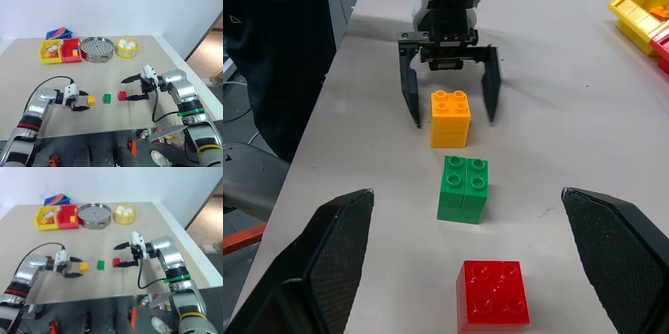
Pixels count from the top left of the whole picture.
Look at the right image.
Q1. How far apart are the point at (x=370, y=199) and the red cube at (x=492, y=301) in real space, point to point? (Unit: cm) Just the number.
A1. 8.1

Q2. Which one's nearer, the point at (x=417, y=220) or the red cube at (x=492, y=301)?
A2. red cube at (x=492, y=301)

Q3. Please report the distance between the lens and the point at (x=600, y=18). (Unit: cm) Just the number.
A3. 44.8

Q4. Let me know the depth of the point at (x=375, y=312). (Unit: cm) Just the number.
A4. 15.3

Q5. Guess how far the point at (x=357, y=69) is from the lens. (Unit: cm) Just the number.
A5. 30.5

